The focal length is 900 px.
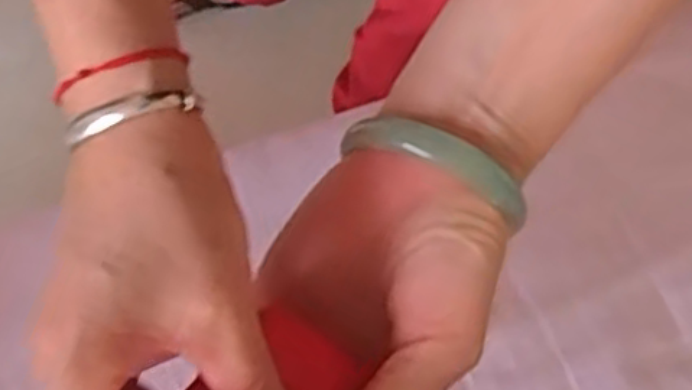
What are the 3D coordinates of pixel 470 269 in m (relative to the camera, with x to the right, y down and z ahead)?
(0.038, 0.024, 0.304)

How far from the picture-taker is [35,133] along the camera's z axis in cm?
106.8

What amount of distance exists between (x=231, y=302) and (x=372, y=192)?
0.08m

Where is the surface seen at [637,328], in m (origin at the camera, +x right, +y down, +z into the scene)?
(0.138, 0.065, 0.478)

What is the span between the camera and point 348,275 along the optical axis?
32.2 centimetres

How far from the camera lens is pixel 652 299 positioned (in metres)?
0.49

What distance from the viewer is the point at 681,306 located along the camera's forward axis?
0.49m

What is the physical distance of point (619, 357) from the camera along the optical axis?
469 millimetres

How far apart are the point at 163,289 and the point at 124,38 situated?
0.08m

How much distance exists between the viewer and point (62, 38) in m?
0.27

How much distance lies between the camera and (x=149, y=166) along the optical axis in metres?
0.26

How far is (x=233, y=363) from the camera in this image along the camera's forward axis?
269mm

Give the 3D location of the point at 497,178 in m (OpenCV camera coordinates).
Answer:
(0.047, -0.006, 0.307)

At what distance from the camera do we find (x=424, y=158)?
12.29 inches

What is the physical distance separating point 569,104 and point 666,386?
212mm
